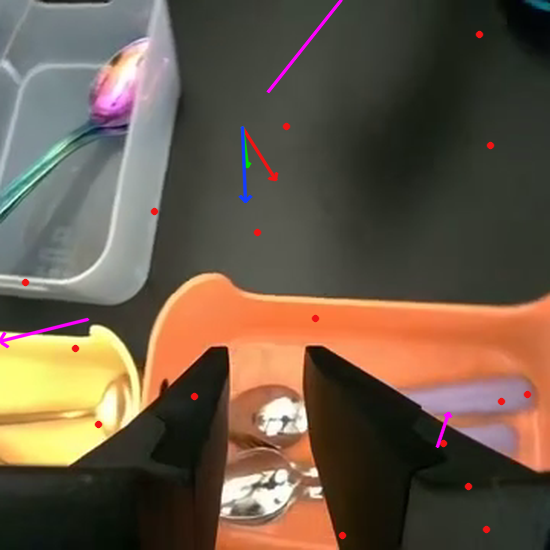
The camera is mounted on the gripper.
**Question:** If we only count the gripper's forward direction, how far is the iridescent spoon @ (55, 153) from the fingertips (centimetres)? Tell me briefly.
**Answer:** Around 22.5 centimeters to go.

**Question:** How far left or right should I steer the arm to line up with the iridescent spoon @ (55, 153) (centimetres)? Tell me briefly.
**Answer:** About 11.4 centimeters to the left, I think.

